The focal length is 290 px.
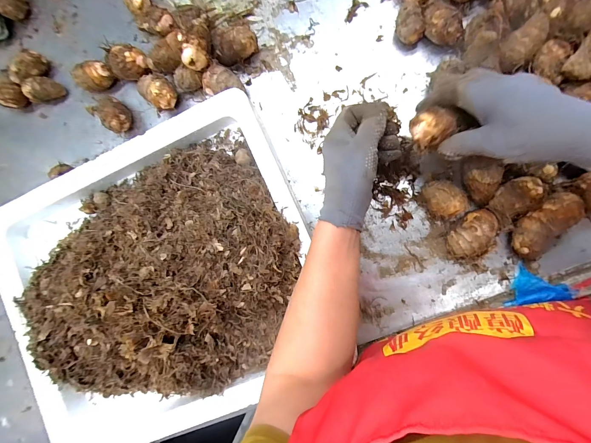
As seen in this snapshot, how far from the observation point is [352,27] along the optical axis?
0.408 m

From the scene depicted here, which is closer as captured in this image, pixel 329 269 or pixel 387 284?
pixel 329 269

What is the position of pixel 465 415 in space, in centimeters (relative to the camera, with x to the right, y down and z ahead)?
(8.9, 10.2, 15.0)

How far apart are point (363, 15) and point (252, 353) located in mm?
487

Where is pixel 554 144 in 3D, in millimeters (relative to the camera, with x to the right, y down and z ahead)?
(220, -65, 243)

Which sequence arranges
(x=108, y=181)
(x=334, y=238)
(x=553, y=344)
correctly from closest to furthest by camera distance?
(x=553, y=344) → (x=334, y=238) → (x=108, y=181)

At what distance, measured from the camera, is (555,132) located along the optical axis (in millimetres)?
240

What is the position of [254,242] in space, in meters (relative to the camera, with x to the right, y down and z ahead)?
(-0.049, 0.025, 0.347)

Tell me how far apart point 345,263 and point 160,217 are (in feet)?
0.727

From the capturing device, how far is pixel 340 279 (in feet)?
0.985

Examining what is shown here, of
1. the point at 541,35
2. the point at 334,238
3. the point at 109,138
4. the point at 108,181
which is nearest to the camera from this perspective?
the point at 334,238

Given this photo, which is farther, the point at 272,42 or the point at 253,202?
the point at 272,42

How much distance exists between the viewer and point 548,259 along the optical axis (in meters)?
0.358

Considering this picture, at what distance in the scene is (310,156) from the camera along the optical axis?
0.410m

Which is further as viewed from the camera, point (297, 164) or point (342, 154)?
point (297, 164)

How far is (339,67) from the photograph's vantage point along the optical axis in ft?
1.338

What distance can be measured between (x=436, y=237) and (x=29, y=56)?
2.232 feet

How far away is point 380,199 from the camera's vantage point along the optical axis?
1.297 feet

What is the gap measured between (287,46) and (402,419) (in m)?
0.458

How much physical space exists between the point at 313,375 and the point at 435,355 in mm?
117

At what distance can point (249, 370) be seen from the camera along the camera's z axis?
1.234 feet

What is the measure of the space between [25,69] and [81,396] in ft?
1.684

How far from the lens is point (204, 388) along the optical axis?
360 mm
